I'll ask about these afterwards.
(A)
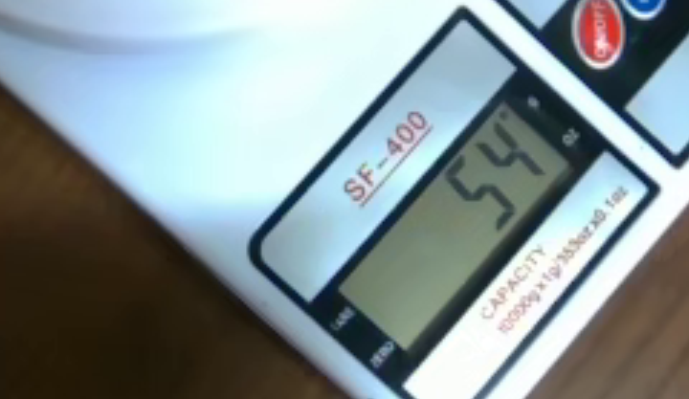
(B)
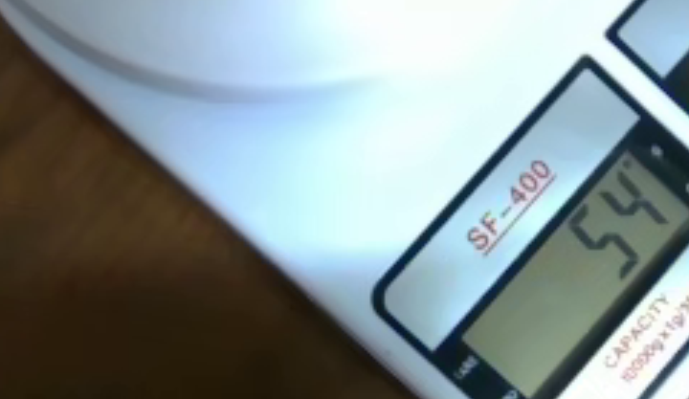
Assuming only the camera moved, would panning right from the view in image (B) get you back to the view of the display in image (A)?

Yes

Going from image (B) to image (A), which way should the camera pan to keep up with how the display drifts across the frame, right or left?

Left

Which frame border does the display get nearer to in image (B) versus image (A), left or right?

Right

